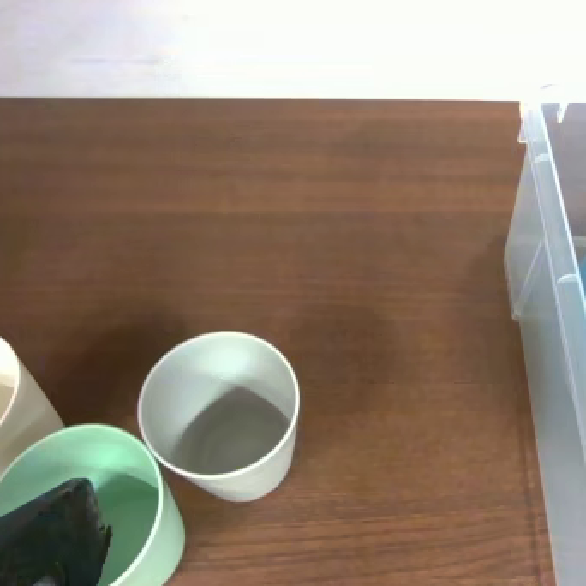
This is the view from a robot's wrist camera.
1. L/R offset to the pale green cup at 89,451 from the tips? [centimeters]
For the pale green cup at 89,451: 14.1 centimeters to the left.
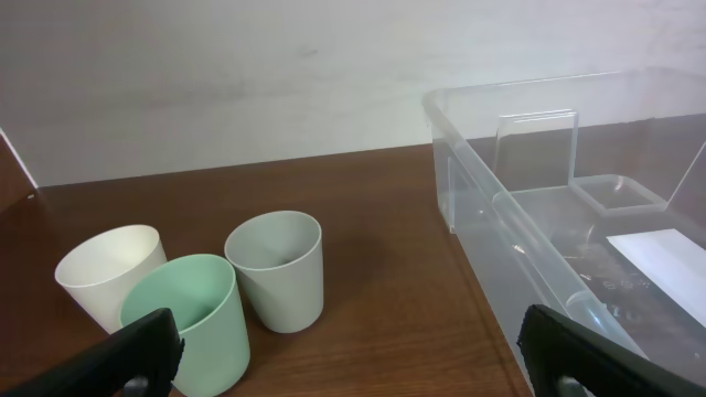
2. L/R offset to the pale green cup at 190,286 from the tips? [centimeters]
For the pale green cup at 190,286: 12.9 centimeters to the left.
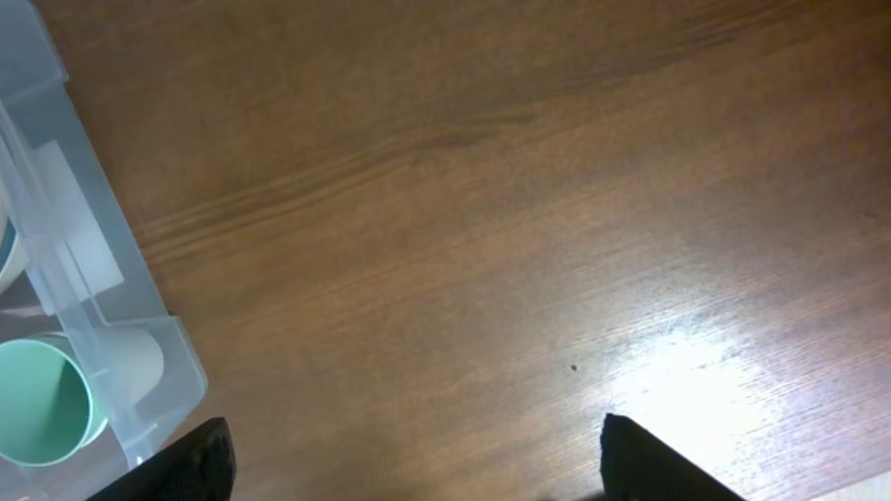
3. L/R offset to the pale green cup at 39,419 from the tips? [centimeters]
For the pale green cup at 39,419: 23.1 centimeters to the left.
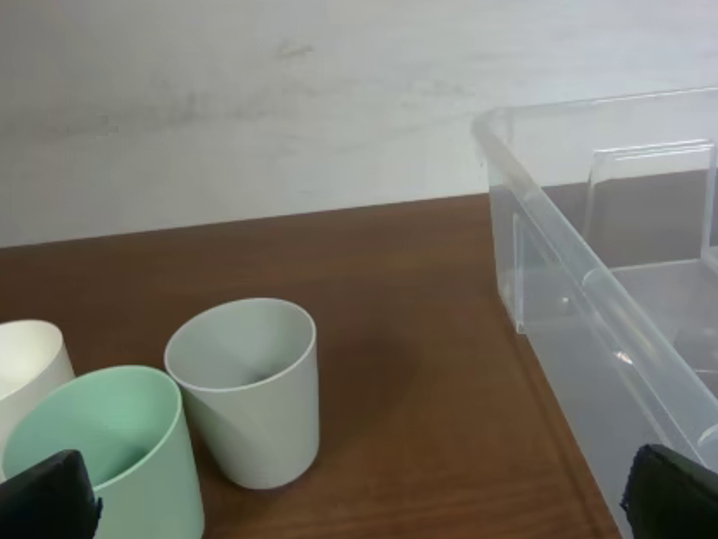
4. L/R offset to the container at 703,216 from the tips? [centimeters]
For the container at 703,216: 26.5 centimeters to the right.
